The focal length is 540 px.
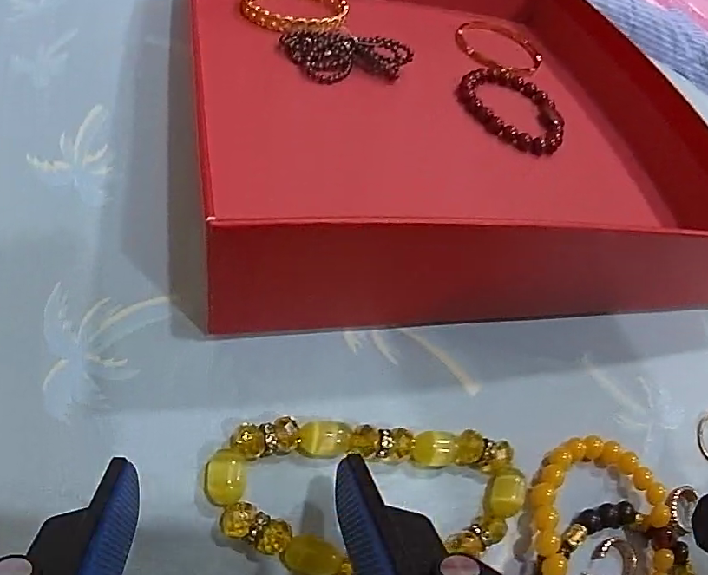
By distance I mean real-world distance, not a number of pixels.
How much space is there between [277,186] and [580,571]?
163 mm

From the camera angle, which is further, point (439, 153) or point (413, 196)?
point (439, 153)

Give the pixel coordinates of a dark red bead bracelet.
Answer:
[511,111]

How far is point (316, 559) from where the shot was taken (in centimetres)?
11.8

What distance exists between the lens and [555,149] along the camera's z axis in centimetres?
24.4

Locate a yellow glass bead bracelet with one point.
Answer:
(324, 439)

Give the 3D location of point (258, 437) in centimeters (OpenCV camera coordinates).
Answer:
(-2.4, 3.8, 13.1)

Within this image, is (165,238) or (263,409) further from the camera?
(165,238)

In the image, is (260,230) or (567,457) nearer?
(260,230)

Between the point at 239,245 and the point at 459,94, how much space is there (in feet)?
0.60

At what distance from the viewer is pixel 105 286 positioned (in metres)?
0.15

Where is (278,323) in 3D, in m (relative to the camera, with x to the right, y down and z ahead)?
(-0.021, 0.010, 0.149)

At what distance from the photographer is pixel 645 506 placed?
0.499 feet

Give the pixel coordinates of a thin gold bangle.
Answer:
[498,42]

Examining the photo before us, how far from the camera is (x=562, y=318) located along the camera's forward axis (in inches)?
7.32

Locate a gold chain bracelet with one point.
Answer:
[294,7]

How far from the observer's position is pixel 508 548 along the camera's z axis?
13.5 centimetres

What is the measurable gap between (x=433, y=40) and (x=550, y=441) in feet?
0.76

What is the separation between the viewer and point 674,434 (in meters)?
0.17

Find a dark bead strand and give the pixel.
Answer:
(342,55)

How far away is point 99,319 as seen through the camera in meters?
0.14

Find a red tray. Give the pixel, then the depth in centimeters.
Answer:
[476,285], 15.3 centimeters

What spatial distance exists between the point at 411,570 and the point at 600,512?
3.80 inches
